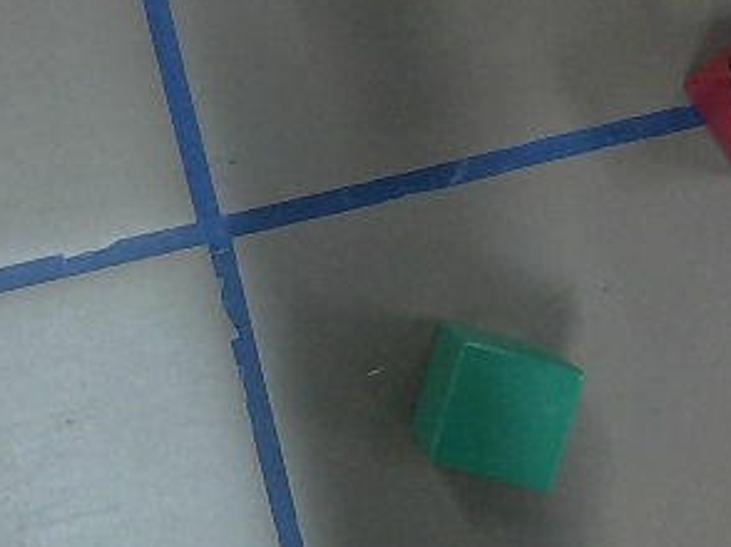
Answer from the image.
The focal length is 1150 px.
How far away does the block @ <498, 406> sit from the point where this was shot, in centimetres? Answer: Depth: 43.8 centimetres.
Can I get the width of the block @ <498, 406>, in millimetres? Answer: 60 millimetres, roughly.
